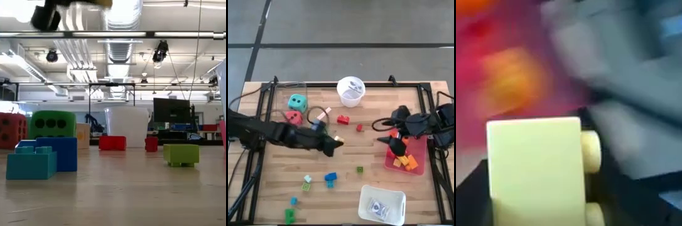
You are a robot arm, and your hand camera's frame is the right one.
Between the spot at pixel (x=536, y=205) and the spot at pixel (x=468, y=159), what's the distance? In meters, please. Looks like 0.358 meters.
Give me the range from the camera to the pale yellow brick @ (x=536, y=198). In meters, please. Around 0.080 meters.
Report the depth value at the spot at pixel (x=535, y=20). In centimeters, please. Roughly 54.3 centimeters.
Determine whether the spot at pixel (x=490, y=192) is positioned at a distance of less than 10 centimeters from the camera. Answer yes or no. yes
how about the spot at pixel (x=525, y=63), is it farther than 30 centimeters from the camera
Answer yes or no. yes
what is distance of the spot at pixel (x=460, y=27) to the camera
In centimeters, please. Close to 43.8 centimeters.
